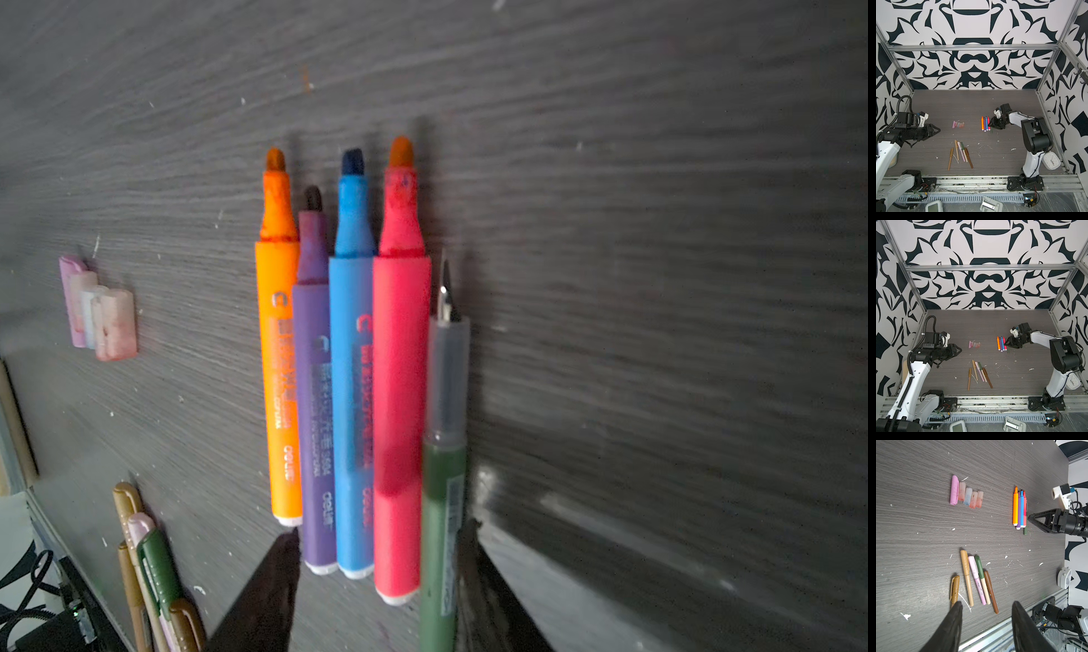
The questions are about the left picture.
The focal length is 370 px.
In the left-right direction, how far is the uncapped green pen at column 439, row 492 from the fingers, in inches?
Right: 0.7 inches.
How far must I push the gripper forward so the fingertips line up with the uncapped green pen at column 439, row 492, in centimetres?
0.9 centimetres.
